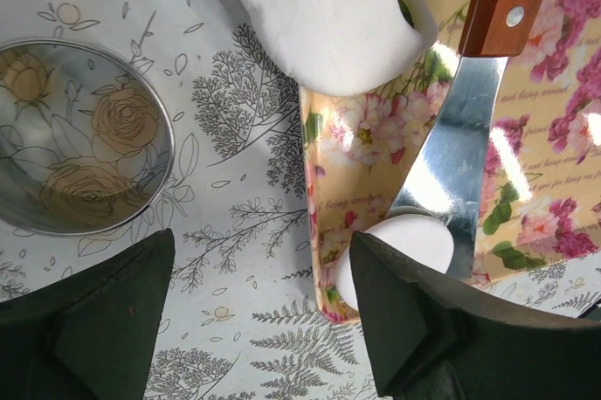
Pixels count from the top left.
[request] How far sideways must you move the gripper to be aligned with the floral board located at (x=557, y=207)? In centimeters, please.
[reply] Seen from the wrist camera, the floral board located at (x=557, y=207) is offset from the fingertips by 19.1 cm to the right.
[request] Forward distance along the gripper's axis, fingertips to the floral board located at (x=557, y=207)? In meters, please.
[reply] The remaining forward travel before the fingers are even with the floral board located at (x=557, y=207) is 0.067 m.
